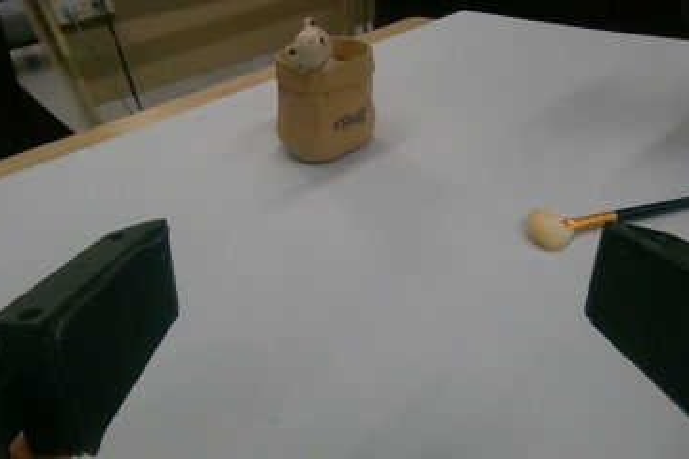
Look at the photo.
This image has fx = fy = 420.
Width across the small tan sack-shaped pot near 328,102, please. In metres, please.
About 0.073 metres.
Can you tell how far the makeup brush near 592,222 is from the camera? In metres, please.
About 0.254 metres.
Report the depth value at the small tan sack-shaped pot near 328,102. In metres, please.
About 0.309 metres.
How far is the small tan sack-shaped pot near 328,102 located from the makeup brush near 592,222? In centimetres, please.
About 19.5 centimetres.
